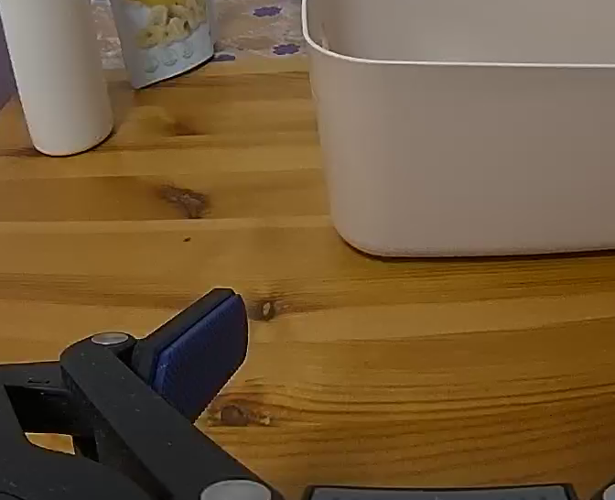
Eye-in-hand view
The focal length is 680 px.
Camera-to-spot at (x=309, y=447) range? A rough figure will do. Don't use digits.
twenty-seven centimetres
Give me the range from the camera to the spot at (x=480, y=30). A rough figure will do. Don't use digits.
forty-four centimetres
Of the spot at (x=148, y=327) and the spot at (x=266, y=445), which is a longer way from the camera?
the spot at (x=148, y=327)
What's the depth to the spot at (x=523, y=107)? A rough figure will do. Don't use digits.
twenty-seven centimetres
